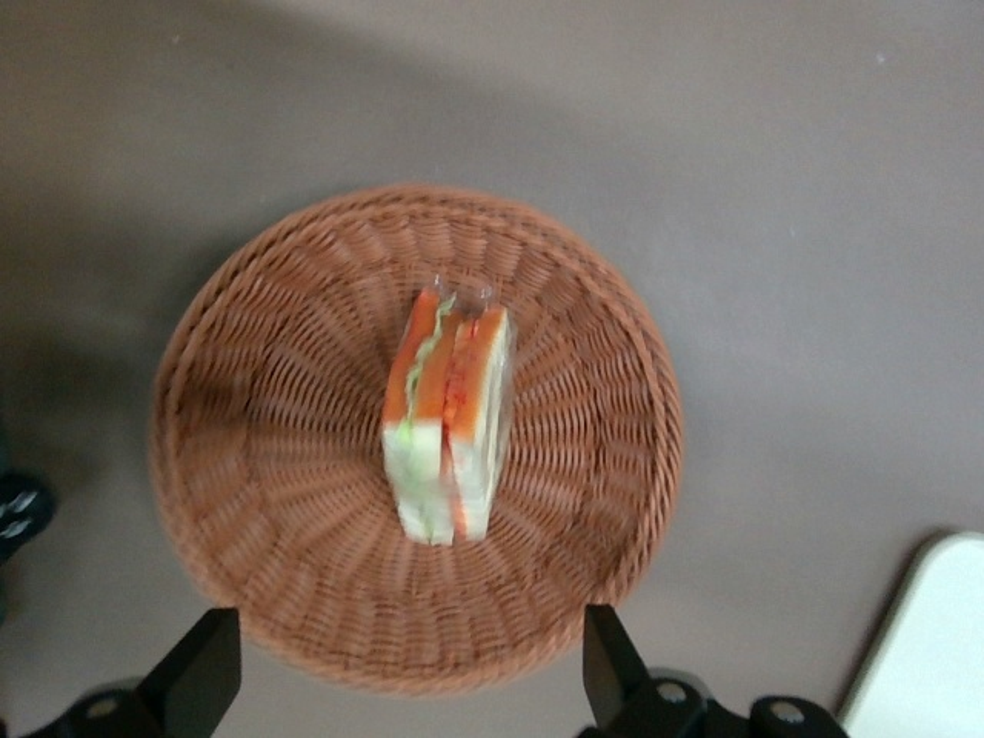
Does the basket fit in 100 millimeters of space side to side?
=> Nope.
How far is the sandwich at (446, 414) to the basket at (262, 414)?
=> Best guess: 158 millimeters.
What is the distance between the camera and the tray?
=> The tray sits about 434 millimeters away.
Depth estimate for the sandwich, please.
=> Somewhere near 247 millimeters.
